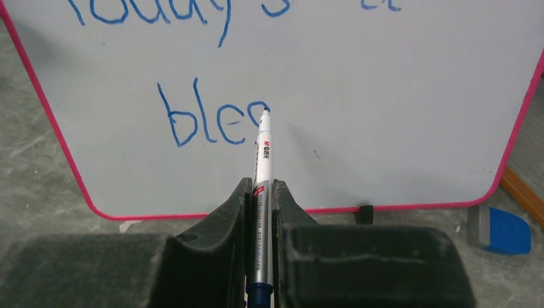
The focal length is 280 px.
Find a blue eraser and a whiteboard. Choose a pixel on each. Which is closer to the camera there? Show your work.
Blue eraser: pixel (497, 230), depth ≈ 28.6 cm
Whiteboard: pixel (390, 80), depth ≈ 23.2 cm
Comparison: 23.2 < 28.6
Answer: whiteboard
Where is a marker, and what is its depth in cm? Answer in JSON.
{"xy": [259, 288], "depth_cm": 9.4}
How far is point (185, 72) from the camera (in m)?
0.23
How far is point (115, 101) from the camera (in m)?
0.24
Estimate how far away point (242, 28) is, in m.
0.21
